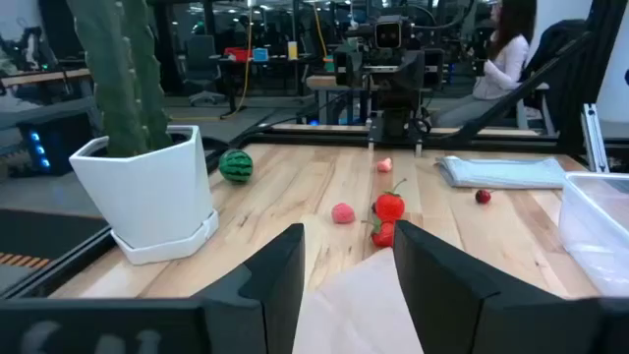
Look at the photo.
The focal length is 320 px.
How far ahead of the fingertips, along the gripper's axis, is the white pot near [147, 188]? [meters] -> 0.223 m.
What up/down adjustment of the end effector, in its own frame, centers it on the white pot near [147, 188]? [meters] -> Down: 0.071 m.
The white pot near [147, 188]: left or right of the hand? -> Left.
